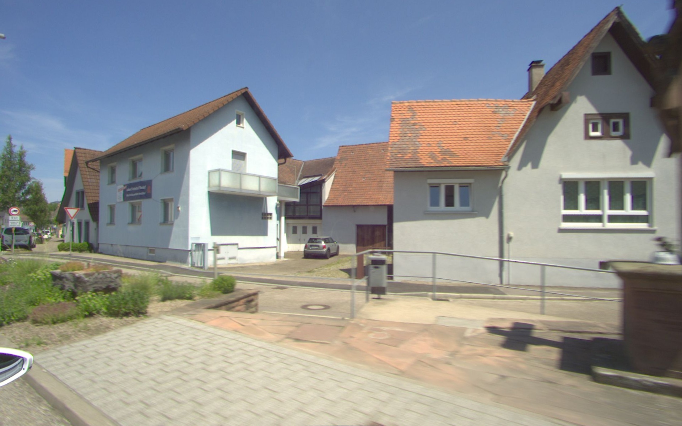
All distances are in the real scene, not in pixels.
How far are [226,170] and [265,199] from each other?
366 centimetres

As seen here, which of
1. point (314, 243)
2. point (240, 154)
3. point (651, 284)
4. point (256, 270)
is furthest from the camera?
point (314, 243)

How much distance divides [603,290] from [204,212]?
16.8 meters

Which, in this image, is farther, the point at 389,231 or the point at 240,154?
the point at 389,231

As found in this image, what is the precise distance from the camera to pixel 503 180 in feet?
41.4

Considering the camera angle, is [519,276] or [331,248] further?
[331,248]

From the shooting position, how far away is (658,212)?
1194 cm

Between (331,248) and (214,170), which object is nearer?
(214,170)

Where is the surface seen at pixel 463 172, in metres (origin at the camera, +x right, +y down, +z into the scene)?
(4.48, -1.67, 12.85)

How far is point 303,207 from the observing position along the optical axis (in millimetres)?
32261

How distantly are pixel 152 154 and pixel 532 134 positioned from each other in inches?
740

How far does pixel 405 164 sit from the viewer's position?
1285 centimetres

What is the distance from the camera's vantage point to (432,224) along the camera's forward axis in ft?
42.6

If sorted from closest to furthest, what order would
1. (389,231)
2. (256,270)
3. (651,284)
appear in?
(651,284), (256,270), (389,231)

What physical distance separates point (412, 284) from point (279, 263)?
967cm

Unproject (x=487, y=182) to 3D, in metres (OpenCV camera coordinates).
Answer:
(5.33, -1.30, 12.70)

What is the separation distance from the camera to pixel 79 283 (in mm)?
5838

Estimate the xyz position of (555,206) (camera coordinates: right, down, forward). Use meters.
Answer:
(7.61, -0.46, 12.37)

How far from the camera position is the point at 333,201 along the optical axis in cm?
2729

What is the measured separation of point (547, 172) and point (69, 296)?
45.6 feet

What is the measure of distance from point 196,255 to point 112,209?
445 inches

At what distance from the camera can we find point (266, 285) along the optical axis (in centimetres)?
1256

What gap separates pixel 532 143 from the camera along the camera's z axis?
12.6 metres
